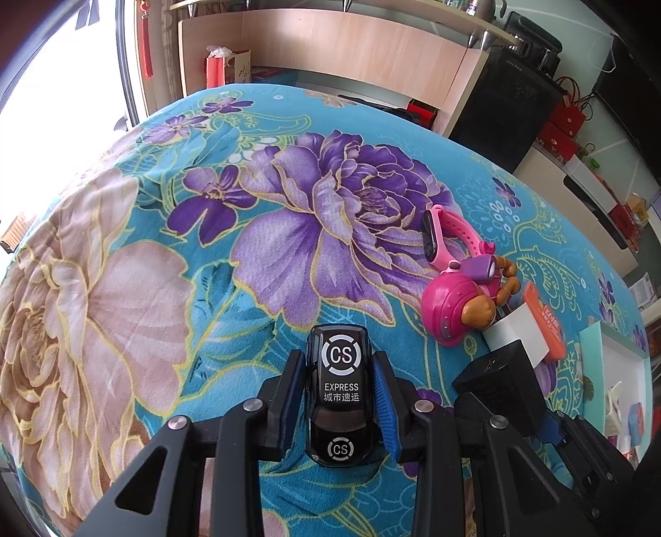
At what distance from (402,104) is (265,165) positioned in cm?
139.5

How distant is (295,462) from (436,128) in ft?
4.030

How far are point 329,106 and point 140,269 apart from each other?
0.948 ft

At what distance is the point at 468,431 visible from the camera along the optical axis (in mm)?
68

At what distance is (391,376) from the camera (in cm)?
9.7

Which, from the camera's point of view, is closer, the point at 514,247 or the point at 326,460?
the point at 326,460

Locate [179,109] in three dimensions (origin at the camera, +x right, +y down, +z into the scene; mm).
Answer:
(-209, -243, 225)

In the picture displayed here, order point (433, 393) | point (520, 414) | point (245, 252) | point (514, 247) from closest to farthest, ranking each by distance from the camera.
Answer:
1. point (520, 414)
2. point (433, 393)
3. point (245, 252)
4. point (514, 247)

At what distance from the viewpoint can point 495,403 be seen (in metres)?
0.105

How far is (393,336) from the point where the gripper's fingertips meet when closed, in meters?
0.035

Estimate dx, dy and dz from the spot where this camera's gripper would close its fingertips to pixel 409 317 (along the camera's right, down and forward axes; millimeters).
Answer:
(44, -20, 16)

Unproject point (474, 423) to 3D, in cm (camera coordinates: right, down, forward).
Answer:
(4.9, 4.6, 7.0)

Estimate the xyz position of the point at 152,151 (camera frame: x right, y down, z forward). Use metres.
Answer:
(-0.180, -0.138, 0.173)

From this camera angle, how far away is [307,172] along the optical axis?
0.190 m

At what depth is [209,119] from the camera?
217mm

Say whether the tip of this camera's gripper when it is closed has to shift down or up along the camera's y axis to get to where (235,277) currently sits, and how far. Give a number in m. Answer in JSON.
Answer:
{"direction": "up", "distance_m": 0.043}

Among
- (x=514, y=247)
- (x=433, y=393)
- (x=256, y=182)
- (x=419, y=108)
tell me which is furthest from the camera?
(x=419, y=108)

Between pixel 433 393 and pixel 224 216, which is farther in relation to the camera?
pixel 224 216

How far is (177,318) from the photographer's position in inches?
4.72

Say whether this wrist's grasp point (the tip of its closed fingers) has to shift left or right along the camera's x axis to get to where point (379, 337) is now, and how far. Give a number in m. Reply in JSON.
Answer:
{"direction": "right", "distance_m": 0.024}

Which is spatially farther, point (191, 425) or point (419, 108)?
point (419, 108)

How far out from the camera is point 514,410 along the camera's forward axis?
0.314 feet

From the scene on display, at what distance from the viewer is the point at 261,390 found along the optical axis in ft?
0.299

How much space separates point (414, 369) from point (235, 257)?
12.3cm

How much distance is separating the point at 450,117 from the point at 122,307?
3.199 ft

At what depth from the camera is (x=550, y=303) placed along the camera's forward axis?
0.599ft

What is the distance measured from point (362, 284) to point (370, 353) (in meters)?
0.048
